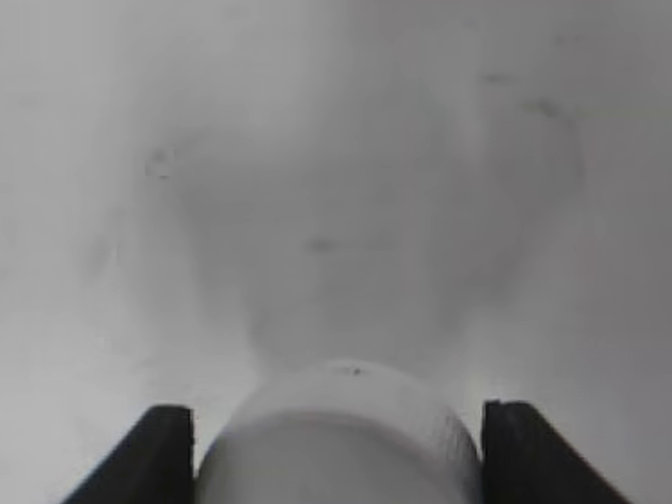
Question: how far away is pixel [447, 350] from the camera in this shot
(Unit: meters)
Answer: Somewhere near 0.139 meters.

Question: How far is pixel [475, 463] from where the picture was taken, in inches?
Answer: I'd say 4.6 inches.

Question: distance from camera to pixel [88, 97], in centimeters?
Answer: Pixel [88, 97] sits about 13.6 centimeters away.

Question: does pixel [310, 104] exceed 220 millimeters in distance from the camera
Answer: No.

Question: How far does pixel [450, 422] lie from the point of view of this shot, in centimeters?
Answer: Roughly 11.8 centimeters.

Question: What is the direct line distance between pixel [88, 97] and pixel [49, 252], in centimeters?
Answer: The distance is about 2.6 centimeters.

